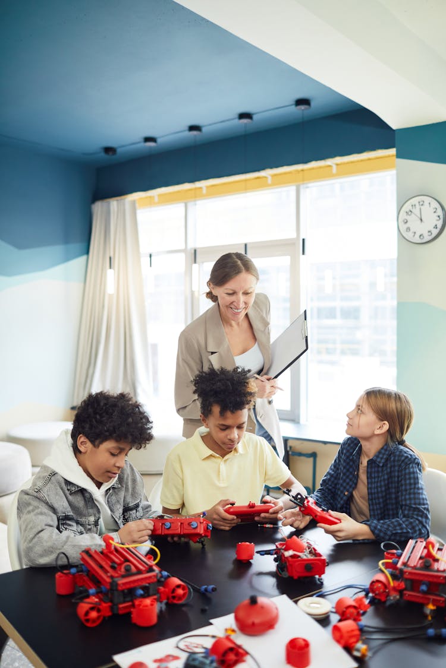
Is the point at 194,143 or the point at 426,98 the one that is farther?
the point at 194,143

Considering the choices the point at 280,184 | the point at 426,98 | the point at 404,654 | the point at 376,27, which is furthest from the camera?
the point at 280,184

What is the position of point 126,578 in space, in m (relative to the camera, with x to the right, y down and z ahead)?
(-0.19, 0.49, 1.17)

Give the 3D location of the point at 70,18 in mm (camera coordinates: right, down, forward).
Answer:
(-724, -1501, 2771)

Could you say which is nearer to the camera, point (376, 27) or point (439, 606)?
point (439, 606)

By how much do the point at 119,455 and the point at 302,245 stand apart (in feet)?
9.95

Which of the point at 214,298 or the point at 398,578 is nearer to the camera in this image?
the point at 398,578

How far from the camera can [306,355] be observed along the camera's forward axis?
174 inches

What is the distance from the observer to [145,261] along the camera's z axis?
5410mm

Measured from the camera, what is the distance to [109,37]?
2.96 metres

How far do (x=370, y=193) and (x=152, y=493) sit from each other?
2.82m

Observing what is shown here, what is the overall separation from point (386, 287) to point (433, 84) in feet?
4.87

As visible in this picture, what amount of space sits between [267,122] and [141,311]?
1987 mm

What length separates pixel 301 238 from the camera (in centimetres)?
435

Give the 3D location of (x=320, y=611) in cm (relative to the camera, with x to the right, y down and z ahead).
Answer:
(20, 56, 117)

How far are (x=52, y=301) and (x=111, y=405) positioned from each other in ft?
12.7

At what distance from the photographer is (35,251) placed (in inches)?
204

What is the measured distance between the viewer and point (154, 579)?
120 cm

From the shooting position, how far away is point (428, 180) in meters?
3.23

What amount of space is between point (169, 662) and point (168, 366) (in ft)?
14.2

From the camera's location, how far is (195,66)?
10.9 feet

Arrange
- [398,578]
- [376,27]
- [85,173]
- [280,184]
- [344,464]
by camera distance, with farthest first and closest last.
[85,173], [280,184], [376,27], [344,464], [398,578]

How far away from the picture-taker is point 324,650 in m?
1.05
